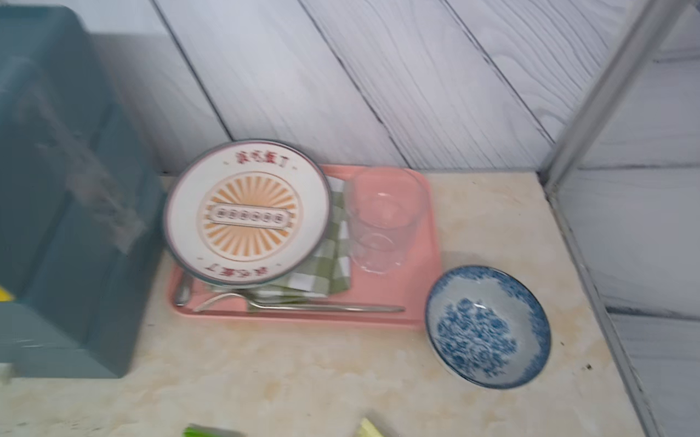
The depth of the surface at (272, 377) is 35 centimetres.
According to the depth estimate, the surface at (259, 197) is 46 centimetres from the camera.
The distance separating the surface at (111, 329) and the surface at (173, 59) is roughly 28 centimetres.
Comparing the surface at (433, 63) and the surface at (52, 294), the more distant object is the surface at (433, 63).
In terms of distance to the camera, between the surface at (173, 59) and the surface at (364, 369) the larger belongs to the surface at (173, 59).
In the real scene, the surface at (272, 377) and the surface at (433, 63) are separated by 37 centimetres, point to point.
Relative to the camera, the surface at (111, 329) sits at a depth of 32 centimetres.
